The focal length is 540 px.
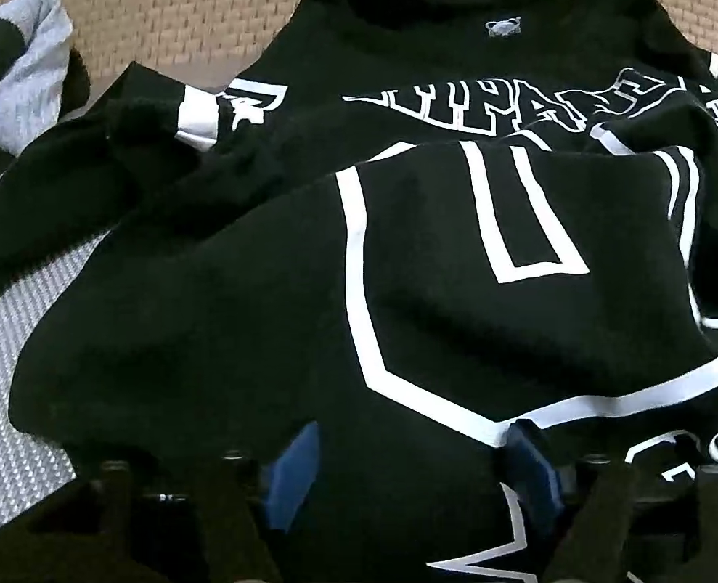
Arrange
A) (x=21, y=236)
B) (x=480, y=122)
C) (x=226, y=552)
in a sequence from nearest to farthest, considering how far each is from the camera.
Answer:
(x=226, y=552) < (x=21, y=236) < (x=480, y=122)

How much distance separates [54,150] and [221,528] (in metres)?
0.219

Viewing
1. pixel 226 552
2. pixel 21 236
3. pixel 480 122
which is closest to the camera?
pixel 226 552

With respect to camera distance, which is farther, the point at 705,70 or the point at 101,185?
the point at 705,70

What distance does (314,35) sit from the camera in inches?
15.27

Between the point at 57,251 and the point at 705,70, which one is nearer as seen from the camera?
the point at 57,251

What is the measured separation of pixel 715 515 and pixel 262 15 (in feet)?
1.450

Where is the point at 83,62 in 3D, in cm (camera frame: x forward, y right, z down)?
(41.0, -25.1, -20.4)

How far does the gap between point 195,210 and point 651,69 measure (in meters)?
0.350

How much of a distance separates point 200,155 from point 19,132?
221mm

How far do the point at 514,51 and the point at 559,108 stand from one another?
0.084 meters

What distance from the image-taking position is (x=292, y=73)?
374 mm

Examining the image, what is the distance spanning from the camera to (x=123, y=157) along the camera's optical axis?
231 mm

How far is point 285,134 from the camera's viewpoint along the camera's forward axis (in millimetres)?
247

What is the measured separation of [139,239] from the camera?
0.673ft

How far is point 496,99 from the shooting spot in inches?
12.83

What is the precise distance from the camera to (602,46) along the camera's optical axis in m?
0.372

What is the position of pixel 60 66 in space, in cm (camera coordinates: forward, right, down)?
(36.8, -24.8, -18.3)

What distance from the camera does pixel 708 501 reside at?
2.73 inches

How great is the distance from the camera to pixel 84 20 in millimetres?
394

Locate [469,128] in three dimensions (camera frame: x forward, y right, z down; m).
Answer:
(0.298, 0.062, -0.094)

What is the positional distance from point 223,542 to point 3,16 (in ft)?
1.484

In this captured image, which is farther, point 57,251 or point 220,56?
point 220,56
